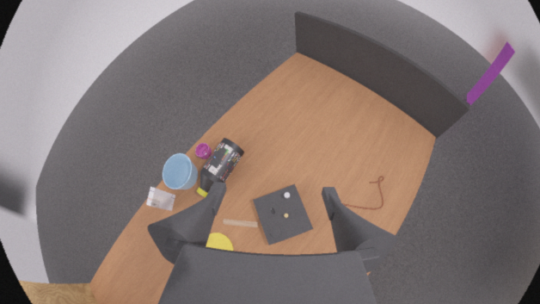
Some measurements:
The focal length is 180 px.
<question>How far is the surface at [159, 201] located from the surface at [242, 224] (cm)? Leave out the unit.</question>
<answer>23.5</answer>
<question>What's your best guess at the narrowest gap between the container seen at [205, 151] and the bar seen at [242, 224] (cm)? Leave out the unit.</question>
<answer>18.4</answer>
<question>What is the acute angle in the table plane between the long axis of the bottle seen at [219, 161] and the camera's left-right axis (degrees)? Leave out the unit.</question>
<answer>58</answer>
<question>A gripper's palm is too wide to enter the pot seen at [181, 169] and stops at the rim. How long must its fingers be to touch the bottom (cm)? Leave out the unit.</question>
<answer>4.6</answer>
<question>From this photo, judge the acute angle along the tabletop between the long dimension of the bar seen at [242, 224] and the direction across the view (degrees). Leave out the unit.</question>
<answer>3</answer>
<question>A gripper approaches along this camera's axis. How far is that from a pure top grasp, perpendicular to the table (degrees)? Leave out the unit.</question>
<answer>24</answer>
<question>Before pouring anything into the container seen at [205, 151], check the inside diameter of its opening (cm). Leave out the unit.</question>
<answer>4.3</answer>
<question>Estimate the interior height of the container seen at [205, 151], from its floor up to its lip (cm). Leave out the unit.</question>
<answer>2.0</answer>
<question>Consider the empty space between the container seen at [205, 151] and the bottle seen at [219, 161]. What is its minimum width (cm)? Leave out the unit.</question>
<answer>3.3</answer>
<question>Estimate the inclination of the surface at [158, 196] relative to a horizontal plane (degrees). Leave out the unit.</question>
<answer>90</answer>
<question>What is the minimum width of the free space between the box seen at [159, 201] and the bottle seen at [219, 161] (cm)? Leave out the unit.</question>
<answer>9.9</answer>
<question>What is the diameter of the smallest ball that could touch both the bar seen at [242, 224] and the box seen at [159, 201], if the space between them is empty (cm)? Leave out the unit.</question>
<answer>17.2</answer>
